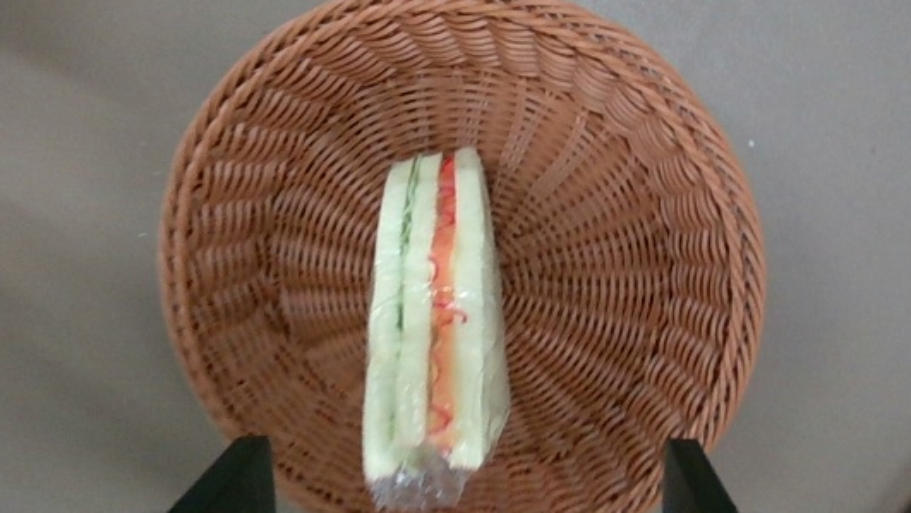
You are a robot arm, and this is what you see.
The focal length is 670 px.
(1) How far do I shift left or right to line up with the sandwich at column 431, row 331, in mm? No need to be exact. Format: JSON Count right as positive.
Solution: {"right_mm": -25}
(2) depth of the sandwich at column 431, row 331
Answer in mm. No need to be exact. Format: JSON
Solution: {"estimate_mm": 272}
